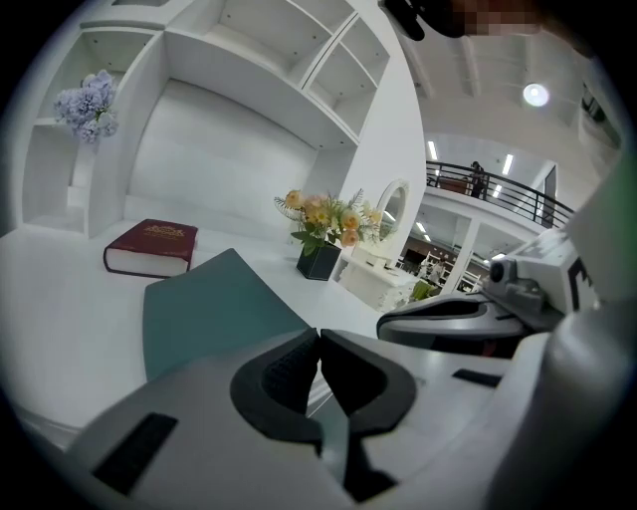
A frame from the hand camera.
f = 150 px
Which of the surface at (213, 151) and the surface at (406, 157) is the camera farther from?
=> The surface at (406, 157).
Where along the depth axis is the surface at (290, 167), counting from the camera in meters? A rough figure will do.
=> 0.62m.
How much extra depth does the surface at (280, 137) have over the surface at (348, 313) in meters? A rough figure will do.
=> 0.18m.
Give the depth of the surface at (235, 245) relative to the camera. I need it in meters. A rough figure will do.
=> 0.47m.
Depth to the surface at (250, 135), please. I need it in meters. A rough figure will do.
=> 0.46m.
